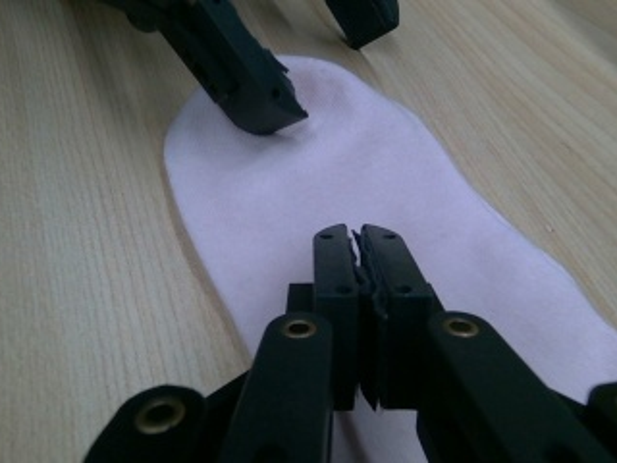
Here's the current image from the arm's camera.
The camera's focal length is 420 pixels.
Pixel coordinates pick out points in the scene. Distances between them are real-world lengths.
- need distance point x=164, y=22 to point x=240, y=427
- 101 millimetres.
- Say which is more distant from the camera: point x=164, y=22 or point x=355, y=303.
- Point x=164, y=22.
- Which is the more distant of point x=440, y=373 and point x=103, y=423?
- Point x=103, y=423.
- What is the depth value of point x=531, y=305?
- 113 millimetres.
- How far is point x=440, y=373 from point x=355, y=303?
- 17 millimetres.
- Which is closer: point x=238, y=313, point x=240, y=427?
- Point x=240, y=427.
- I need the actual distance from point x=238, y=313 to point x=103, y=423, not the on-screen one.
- 39 millimetres.
